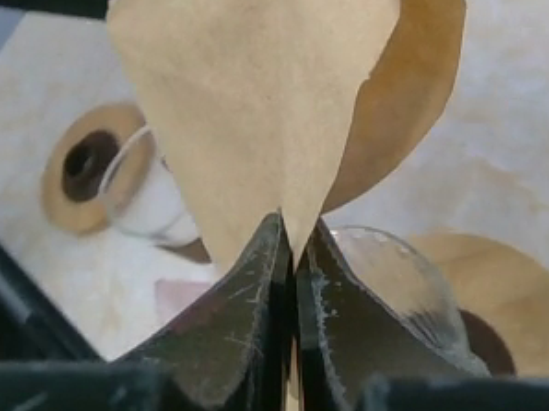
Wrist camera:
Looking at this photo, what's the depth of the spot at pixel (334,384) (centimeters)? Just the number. 7.0
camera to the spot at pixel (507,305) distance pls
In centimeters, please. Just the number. 26.9
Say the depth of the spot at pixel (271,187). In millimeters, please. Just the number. 153
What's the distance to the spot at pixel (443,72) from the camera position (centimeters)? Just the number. 13.9
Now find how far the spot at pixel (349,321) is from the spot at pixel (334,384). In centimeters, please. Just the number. 2.2
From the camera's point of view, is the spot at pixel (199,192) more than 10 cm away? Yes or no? Yes
